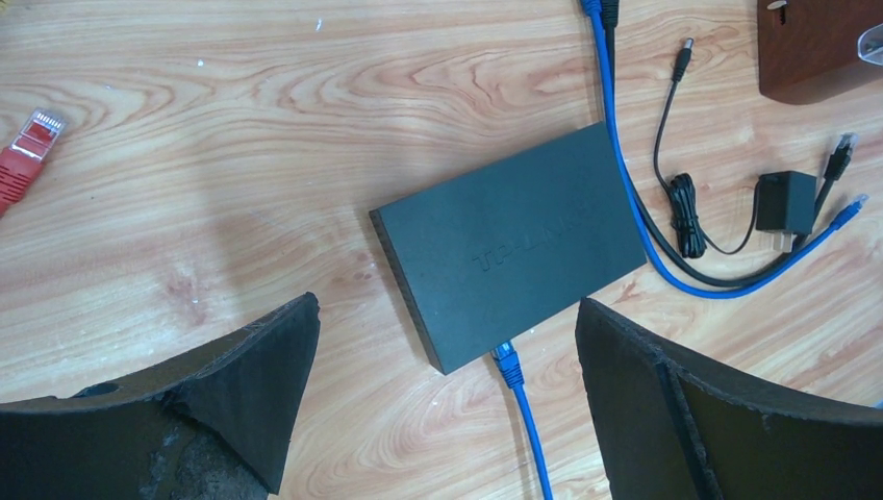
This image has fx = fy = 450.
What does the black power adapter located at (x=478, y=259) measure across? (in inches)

3.8 inches

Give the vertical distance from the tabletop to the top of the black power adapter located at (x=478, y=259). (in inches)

1.0 inches

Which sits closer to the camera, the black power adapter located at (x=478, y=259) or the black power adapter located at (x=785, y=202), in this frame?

the black power adapter located at (x=478, y=259)

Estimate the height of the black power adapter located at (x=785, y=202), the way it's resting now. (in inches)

1.0 inches

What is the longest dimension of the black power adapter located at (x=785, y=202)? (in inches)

2.7 inches

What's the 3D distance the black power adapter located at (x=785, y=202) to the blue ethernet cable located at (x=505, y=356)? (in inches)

10.6 inches

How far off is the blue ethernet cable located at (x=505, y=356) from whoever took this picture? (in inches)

10.8 inches

